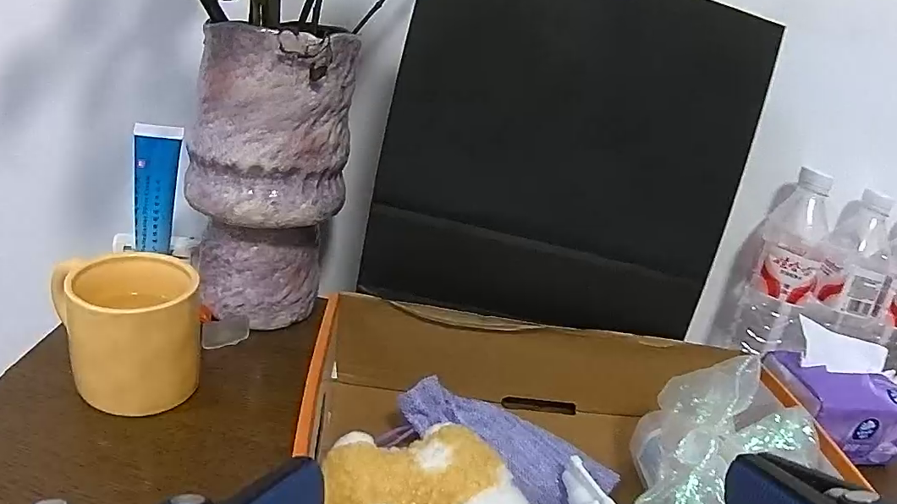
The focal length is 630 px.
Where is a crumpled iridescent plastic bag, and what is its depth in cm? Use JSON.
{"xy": [701, 457], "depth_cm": 33.6}
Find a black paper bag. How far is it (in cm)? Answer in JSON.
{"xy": [575, 144], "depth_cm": 42.8}
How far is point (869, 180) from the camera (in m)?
0.565
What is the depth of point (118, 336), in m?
0.324
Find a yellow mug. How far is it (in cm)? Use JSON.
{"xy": [130, 334], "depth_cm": 32.8}
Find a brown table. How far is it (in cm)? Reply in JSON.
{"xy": [24, 431], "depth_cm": 30.0}
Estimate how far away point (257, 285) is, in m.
0.471
